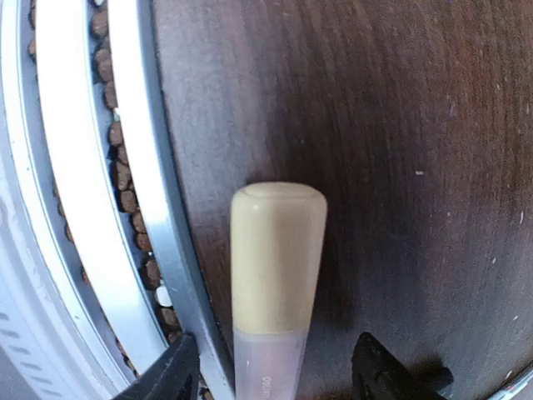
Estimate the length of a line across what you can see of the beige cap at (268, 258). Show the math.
Physical span ≈ 2.3 cm
Edges: (231, 258), (319, 258)
Span in the image = 319 − 231 = 88 px
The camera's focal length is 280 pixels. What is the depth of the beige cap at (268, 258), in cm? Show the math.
Depth = focal length × physical span ÷ span in the image = 280 × 2.3 ÷ 88 = 7.3 cm
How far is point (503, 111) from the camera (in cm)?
7.9
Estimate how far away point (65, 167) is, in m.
0.073
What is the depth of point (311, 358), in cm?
10.1
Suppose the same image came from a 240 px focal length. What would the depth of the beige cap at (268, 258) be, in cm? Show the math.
Depth = focal length × physical span ÷ span in the image = 240 × 2.3 ÷ 88 = 6.3 cm
